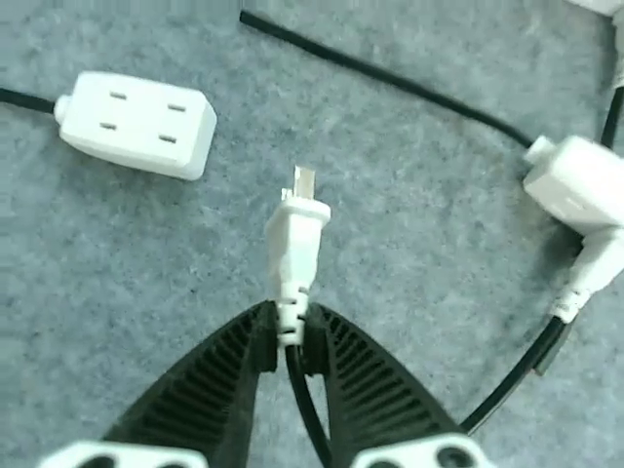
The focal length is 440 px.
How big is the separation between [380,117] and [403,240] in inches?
2.05

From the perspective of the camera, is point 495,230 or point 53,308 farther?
point 495,230

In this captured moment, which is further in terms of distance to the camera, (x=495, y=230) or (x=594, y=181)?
(x=495, y=230)

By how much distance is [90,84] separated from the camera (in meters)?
0.157

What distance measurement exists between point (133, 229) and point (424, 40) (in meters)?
0.143

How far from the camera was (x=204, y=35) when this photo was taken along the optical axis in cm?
18.1

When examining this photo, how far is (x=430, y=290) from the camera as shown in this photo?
0.173 metres

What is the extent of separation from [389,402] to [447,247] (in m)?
0.099

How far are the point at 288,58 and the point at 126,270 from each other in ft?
0.349

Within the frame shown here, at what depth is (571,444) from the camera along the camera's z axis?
170 mm

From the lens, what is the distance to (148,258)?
0.165m

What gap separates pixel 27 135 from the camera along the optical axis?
0.551ft

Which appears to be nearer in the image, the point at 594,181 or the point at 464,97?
the point at 594,181

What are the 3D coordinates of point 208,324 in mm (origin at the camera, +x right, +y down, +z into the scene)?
(-43, 34, 165)

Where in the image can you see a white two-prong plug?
(297,240)

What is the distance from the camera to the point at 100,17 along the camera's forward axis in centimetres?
17.8

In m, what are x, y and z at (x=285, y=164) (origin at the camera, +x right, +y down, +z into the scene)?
(-0.015, -0.028, 0.176)

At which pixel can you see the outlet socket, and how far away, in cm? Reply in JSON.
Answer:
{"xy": [136, 121], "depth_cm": 15.3}

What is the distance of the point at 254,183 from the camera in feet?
0.570
